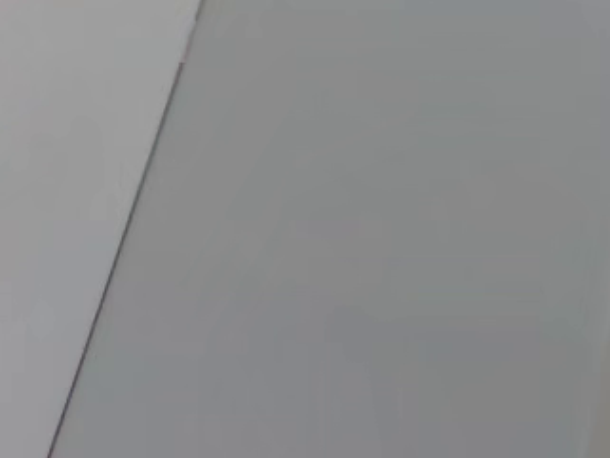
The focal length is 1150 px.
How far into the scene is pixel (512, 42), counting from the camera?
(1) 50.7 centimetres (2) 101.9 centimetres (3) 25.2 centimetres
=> (2)
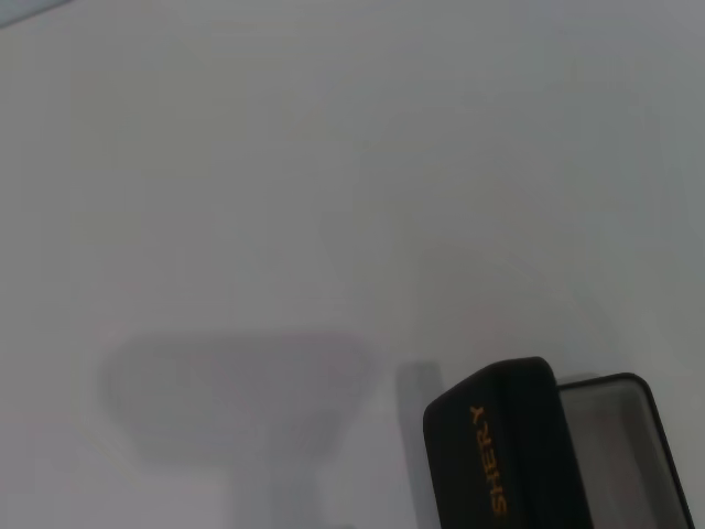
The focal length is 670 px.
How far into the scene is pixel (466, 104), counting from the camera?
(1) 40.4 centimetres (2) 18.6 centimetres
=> (1)
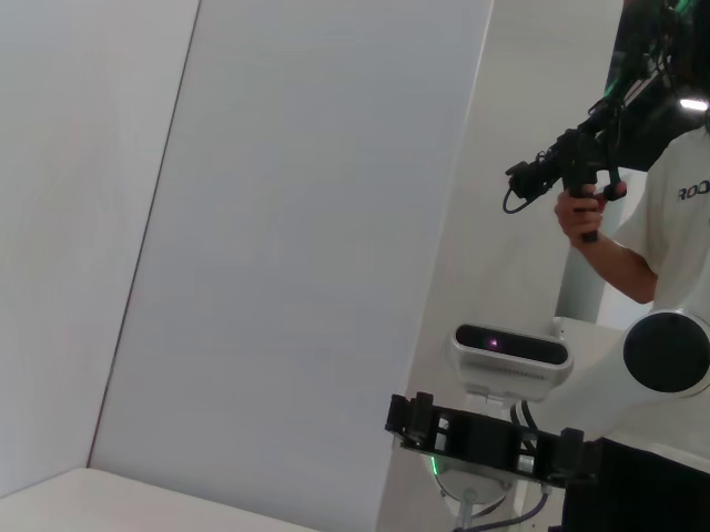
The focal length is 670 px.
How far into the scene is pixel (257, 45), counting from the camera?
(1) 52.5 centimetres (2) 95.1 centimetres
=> (2)
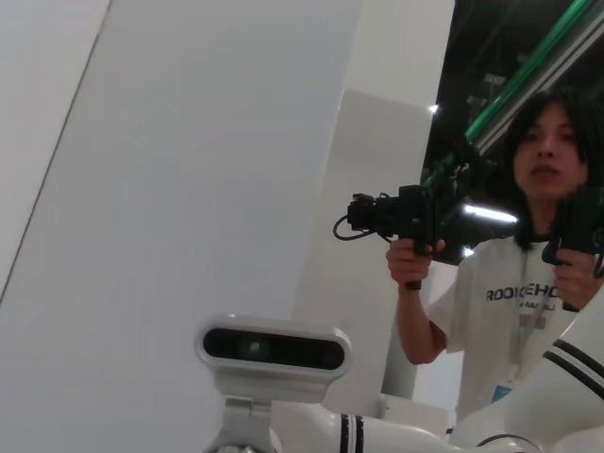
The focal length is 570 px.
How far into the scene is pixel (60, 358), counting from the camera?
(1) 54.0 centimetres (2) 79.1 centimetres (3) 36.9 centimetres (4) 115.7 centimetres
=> (2)
